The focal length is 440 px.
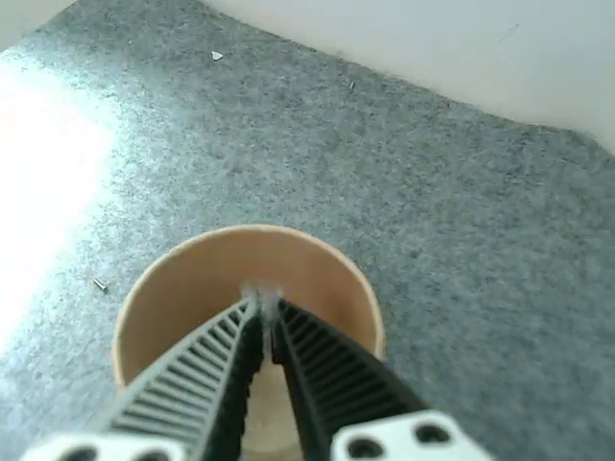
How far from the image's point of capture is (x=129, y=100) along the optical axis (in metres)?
0.305

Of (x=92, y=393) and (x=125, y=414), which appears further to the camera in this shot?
(x=92, y=393)

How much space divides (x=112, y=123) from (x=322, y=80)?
0.493ft

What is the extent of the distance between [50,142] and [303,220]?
17.5 cm

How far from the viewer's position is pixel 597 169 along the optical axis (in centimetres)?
29.3

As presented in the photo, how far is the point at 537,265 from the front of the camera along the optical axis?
0.836 ft

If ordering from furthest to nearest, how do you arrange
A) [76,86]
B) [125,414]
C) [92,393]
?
[76,86] > [92,393] > [125,414]

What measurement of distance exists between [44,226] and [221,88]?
0.490ft

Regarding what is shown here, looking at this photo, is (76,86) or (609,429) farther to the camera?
(76,86)

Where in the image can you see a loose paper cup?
[193, 279]

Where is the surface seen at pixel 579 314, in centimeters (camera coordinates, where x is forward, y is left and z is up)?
(24.2, -15.5, -4.7)

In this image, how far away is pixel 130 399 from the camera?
0.087 meters

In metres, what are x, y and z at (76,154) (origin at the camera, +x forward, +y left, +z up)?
(0.283, 0.144, 0.048)

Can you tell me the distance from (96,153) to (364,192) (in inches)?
6.85

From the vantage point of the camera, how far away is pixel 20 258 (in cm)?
24.6

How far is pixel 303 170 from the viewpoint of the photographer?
284 mm

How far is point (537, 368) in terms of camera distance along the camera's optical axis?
8.97 inches

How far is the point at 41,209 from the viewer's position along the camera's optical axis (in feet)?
0.862
